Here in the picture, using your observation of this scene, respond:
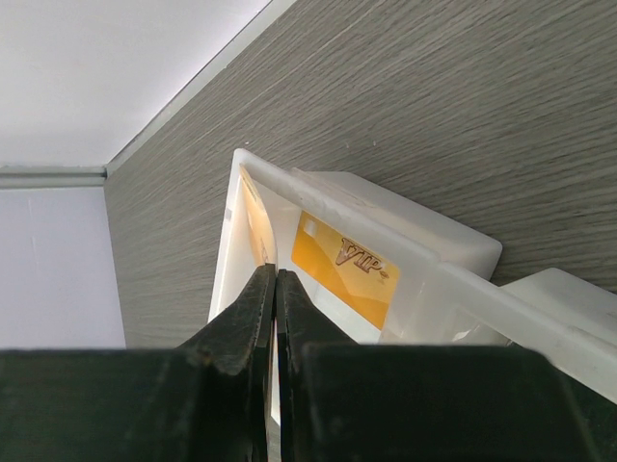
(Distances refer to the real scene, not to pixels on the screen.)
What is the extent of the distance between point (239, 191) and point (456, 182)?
0.349ft

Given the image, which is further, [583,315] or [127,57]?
[127,57]

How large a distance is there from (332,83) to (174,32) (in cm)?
15.4

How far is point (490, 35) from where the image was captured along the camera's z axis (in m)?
0.188

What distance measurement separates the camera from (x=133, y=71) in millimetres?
376

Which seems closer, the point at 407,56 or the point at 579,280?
the point at 579,280

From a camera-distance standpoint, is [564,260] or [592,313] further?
[564,260]

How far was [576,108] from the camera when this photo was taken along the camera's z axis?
6.59 inches

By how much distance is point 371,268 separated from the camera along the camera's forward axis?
0.667 feet

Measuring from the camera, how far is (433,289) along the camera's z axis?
13.1 cm

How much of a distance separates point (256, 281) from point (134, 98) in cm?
38.7

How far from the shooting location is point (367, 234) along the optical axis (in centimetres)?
14.9

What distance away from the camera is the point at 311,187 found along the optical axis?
0.171 m

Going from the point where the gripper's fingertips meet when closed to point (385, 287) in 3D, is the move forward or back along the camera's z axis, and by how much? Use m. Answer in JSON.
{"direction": "forward", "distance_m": 0.050}

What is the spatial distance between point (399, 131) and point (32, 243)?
2.053 feet

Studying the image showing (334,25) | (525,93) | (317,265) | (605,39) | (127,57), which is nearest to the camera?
(605,39)

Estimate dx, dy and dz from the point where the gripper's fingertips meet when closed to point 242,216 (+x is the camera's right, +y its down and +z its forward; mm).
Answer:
(-22, -25, 65)

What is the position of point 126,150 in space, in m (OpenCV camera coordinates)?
(-0.249, -0.110, 0.556)

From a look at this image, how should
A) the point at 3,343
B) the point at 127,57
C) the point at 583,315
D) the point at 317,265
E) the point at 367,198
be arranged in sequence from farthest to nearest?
the point at 3,343
the point at 127,57
the point at 317,265
the point at 367,198
the point at 583,315

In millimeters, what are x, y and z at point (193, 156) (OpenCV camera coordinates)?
(-114, -74, 405)

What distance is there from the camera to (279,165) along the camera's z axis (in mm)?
307

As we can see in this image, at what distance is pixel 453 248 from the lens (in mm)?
172

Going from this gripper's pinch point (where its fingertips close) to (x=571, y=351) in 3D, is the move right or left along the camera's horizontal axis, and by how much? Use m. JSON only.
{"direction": "right", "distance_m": 0.076}

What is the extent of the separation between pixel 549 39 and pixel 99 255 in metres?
0.693

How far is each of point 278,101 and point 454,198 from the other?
0.153 meters

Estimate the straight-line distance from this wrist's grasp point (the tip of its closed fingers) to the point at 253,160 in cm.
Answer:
7.1

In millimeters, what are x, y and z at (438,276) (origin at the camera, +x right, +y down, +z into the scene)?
(39, 14, 129)
